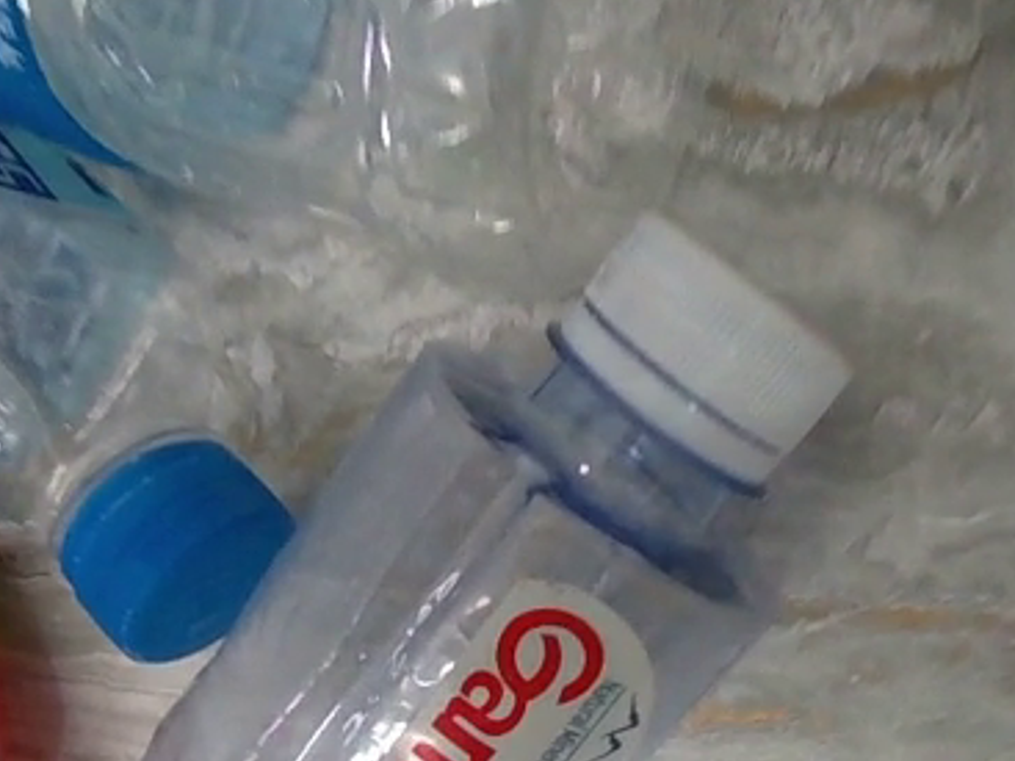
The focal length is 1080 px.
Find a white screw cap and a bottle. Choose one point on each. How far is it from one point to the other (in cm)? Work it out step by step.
White screw cap: pixel (695, 350), depth ~ 11.6 cm
Bottle: pixel (518, 585), depth ~ 11.4 cm
Offset in the image plane ~ 3.1 cm
Depth offset = 11.6 - 11.4 = 0.2 cm
Total distance = sqrt(offset in the image plane**2 + depth offset**2) = sqrt(3.1**2 + 0.2**2) = 3.1 cm
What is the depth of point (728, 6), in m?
0.155
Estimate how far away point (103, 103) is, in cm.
15.1
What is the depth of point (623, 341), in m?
0.118
